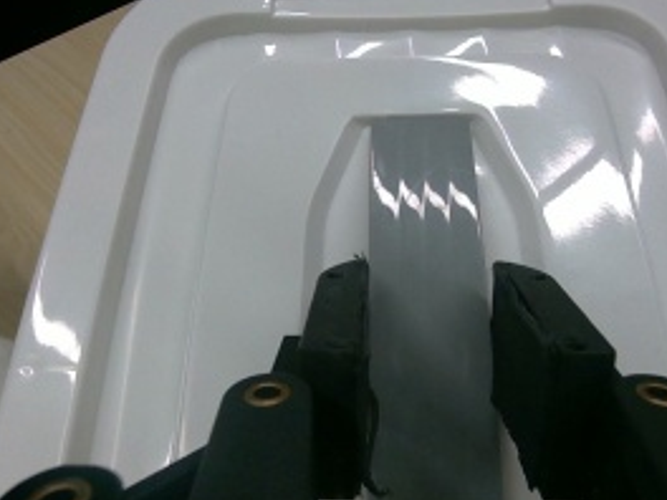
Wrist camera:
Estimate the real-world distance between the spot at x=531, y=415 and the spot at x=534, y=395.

3 mm

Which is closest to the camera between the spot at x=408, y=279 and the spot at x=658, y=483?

the spot at x=658, y=483

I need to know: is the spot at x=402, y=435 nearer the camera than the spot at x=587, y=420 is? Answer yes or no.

no

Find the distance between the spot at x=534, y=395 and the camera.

78 mm

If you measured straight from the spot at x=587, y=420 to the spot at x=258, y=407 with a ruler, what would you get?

45 mm

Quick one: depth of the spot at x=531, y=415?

79 mm

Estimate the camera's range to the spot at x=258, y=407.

69 mm

